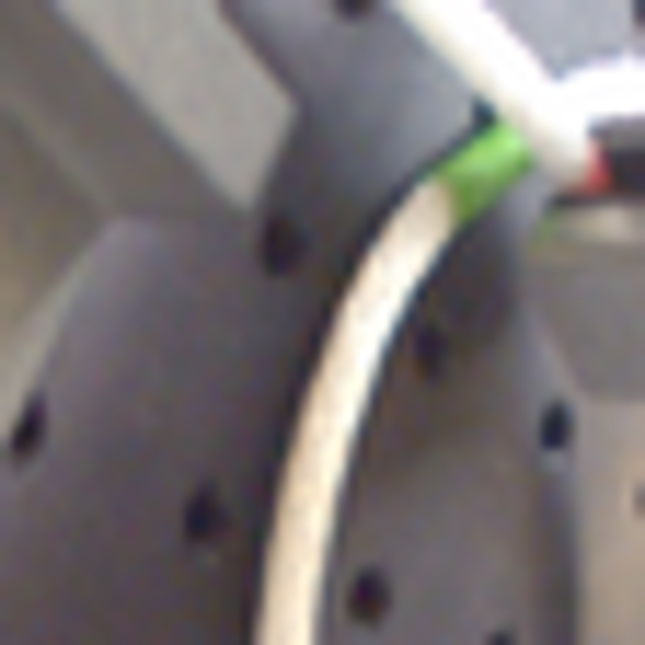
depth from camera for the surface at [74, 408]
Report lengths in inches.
4.8
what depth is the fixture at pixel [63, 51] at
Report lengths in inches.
3.7
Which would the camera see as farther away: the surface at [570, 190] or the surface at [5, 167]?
surface at [570, 190]
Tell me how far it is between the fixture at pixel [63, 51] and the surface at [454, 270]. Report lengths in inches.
2.7
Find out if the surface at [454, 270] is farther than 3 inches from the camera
yes
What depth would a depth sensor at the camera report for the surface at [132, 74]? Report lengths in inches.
3.6
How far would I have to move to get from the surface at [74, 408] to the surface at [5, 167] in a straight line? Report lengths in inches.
0.8
